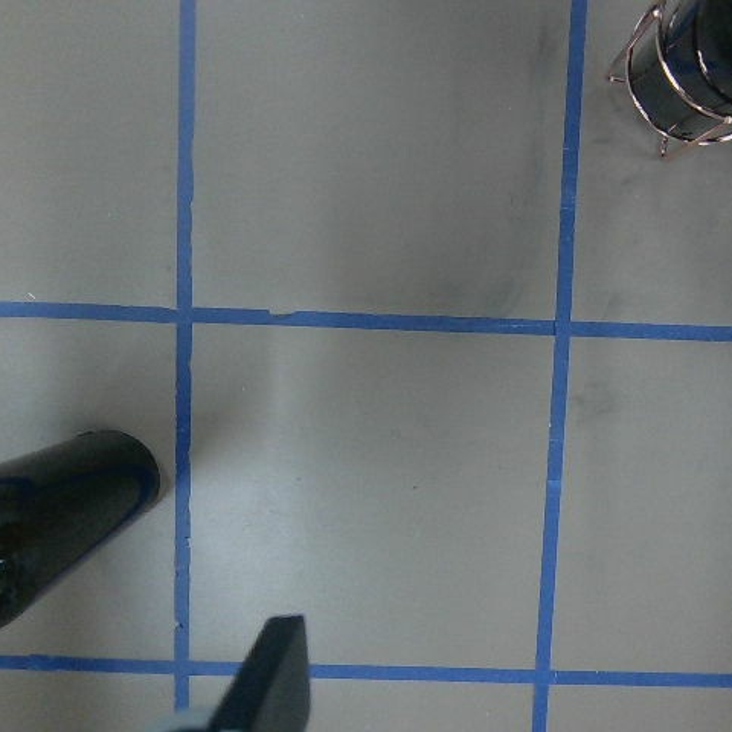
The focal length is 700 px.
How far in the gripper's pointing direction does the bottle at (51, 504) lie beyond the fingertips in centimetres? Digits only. 18.3
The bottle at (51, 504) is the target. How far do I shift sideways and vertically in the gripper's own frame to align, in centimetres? left by 21.5; down by 2.6
